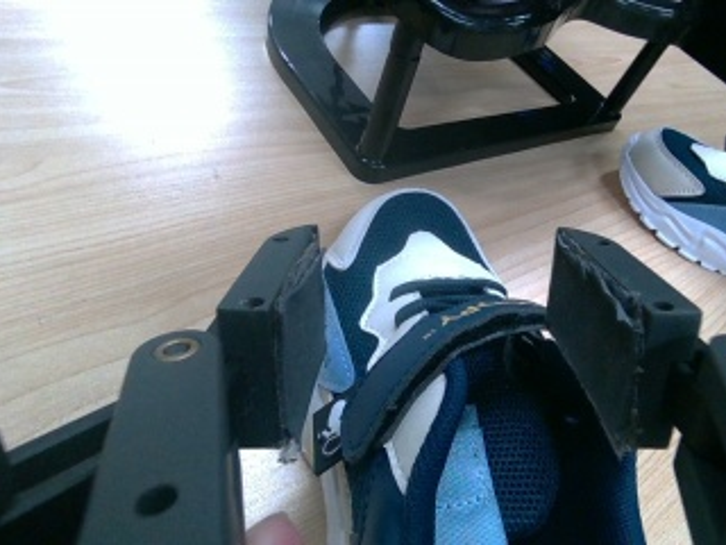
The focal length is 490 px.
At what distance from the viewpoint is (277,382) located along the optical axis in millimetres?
78

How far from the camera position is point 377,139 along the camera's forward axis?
10.71 inches

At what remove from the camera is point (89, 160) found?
0.25 meters

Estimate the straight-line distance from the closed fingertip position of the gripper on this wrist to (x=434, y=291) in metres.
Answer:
0.07

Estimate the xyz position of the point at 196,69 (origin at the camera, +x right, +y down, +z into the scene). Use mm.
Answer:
(-102, -126, 313)

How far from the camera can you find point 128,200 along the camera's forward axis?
0.788 ft

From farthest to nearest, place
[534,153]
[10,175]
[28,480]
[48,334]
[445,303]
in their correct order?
[534,153], [10,175], [48,334], [445,303], [28,480]

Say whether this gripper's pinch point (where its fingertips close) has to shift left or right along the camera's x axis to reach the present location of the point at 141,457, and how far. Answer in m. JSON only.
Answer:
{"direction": "left", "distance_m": 0.038}

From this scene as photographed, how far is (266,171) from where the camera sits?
0.899 feet

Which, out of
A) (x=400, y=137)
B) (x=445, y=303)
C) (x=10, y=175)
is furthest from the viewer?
(x=400, y=137)

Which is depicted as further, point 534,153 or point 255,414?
point 534,153

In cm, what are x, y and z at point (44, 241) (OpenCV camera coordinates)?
(-13.3, -1.3, 21.7)

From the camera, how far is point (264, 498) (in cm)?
17.6

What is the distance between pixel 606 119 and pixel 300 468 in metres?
0.37

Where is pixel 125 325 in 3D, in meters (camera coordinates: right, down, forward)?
(-0.093, 0.021, 0.203)

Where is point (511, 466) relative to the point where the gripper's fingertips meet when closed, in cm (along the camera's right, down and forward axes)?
(2.9, 6.1, 3.3)

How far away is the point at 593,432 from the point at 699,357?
5.8 centimetres

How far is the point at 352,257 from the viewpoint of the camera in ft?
0.64

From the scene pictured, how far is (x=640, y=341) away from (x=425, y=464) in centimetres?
6.1

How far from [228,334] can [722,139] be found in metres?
0.56

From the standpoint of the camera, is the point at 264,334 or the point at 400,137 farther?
the point at 400,137

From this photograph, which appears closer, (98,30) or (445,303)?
(445,303)

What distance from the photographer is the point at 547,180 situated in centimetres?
33.7

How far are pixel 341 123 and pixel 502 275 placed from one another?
0.13 metres

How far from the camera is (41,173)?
0.24m

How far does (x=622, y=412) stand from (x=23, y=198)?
24.9cm

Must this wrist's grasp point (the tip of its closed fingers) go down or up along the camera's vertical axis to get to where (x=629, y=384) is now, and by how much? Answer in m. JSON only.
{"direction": "down", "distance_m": 0.023}
